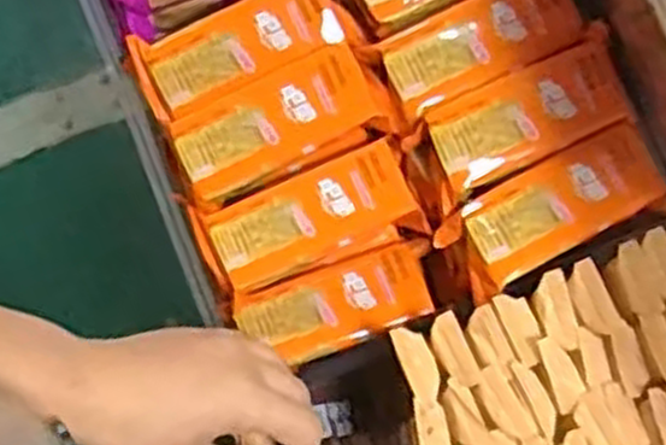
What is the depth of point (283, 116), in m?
0.544
